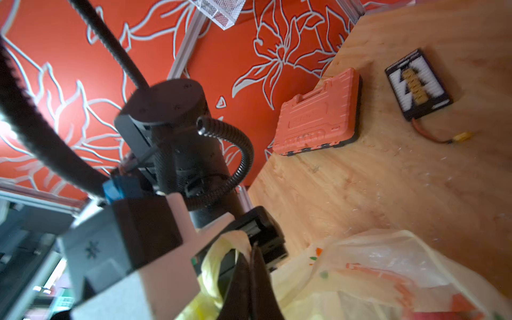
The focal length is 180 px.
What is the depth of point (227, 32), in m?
0.552
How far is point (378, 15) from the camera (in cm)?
53.0
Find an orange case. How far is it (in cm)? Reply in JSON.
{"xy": [319, 118], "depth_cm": 49.3}
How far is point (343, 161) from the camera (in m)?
0.445
